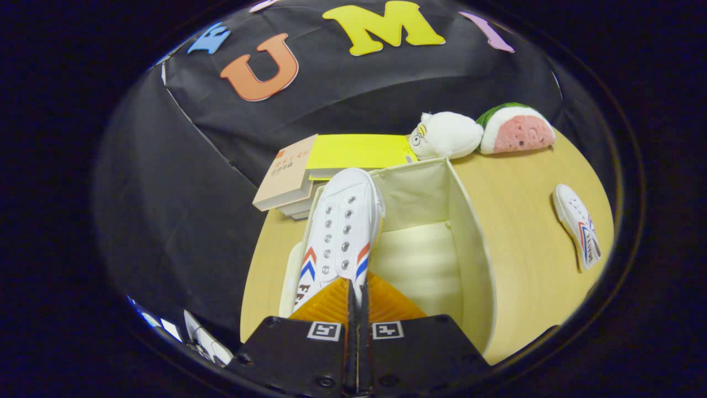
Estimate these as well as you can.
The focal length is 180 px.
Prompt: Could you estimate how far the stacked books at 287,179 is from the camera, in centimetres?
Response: 39.2 cm

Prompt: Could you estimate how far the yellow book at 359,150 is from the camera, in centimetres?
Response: 41.9 cm

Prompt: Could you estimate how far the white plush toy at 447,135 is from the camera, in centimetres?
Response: 34.3 cm

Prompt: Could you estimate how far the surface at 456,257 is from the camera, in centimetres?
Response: 25.6 cm

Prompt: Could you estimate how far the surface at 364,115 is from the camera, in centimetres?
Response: 55.4 cm

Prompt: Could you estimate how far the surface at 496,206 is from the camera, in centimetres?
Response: 28.6 cm

